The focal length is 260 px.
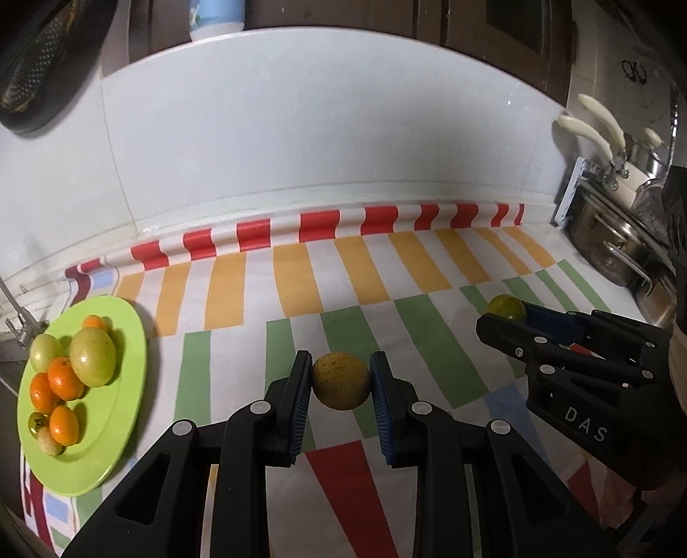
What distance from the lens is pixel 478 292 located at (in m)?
0.259

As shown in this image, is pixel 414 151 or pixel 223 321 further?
pixel 414 151

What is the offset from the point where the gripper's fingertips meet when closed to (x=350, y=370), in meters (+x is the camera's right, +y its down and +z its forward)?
(0.004, -0.003, -0.026)

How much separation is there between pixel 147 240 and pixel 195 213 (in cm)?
6.9

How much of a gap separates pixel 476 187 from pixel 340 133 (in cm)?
22.4

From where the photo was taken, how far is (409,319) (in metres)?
0.231

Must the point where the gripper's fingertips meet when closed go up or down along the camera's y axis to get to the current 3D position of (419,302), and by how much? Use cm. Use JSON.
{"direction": "up", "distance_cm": 2.5}

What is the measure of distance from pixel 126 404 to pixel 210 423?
74 millimetres

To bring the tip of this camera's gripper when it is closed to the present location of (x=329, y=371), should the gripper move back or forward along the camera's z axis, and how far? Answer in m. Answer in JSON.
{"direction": "back", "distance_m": 0.027}

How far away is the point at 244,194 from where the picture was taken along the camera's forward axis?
0.271 metres

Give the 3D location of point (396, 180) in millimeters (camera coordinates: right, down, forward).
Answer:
(70, -141, 306)

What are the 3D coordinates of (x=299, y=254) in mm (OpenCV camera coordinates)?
(-46, -42, 291)

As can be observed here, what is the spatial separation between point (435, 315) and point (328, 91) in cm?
24.8

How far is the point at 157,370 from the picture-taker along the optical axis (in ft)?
0.586

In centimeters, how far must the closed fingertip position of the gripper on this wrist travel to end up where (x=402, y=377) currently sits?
8.2

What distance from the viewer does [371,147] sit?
0.269 meters

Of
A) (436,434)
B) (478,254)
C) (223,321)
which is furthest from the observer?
(478,254)

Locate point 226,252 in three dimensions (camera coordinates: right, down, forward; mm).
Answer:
(-134, -47, 287)

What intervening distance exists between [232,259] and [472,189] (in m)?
0.345

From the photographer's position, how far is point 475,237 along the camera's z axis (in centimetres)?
33.9

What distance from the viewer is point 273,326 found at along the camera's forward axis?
221mm

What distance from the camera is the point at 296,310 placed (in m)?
0.234

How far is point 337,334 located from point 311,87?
0.241 m

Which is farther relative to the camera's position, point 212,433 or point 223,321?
point 223,321

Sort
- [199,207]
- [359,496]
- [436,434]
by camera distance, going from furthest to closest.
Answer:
[199,207] > [359,496] > [436,434]

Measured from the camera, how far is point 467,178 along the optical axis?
325mm

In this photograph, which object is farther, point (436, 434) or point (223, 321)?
point (223, 321)
